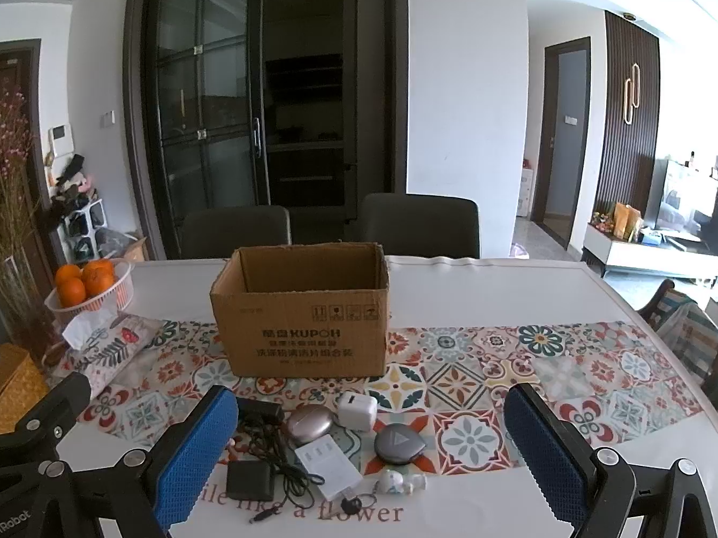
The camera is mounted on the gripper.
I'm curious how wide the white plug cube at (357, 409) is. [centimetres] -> 4.6
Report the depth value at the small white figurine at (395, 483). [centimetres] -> 30.4
